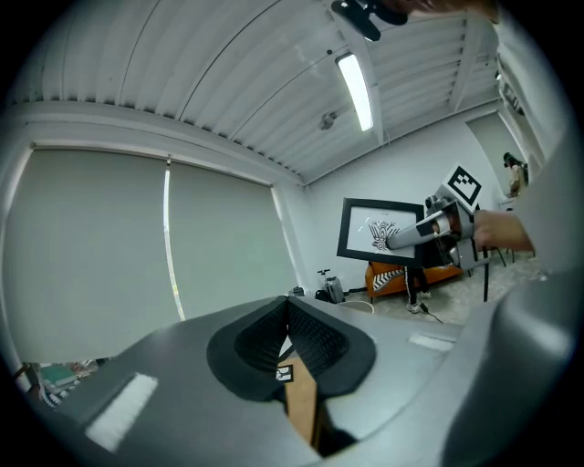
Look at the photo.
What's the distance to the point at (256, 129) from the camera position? approximately 157.1 centimetres
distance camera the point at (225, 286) approximately 131.1 centimetres
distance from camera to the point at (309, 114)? approximately 153.9 centimetres
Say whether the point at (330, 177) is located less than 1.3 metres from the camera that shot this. no
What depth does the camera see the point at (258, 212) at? approximately 207.1 centimetres
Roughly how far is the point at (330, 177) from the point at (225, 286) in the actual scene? approximately 288.4 centimetres
